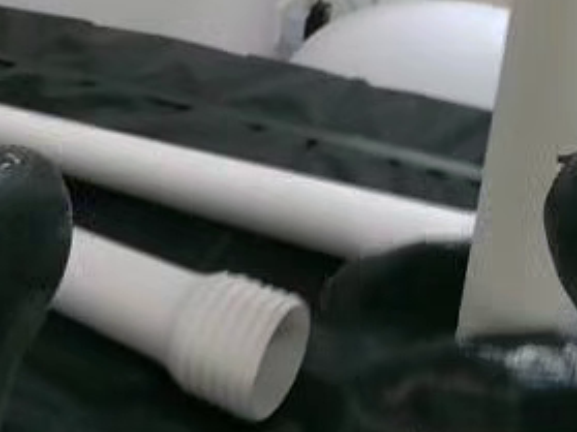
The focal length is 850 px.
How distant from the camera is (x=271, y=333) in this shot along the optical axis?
0.999 feet

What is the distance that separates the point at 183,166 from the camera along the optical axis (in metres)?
0.460

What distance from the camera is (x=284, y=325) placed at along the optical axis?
1.036ft

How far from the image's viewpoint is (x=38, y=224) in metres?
0.086

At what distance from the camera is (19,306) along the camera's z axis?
8.0 cm
